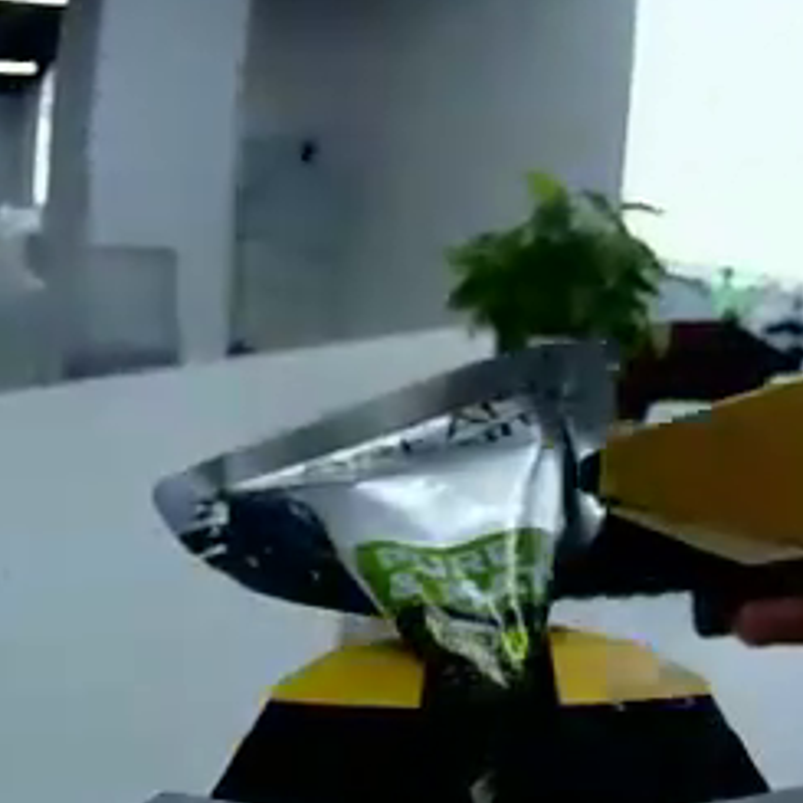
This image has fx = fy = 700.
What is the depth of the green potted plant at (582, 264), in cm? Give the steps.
True span ≈ 33.7 cm
Edge pixels: (450, 255), (662, 271)
Span in the image = √((662 − 450)² + (271 − 255)²) = 213 px
Depth = focal length × true span ÷ span in the image = 700 × 33.7 ÷ 213 = 110.8 cm
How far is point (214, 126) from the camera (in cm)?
268.4
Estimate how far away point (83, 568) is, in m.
0.525
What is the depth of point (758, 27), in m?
2.044
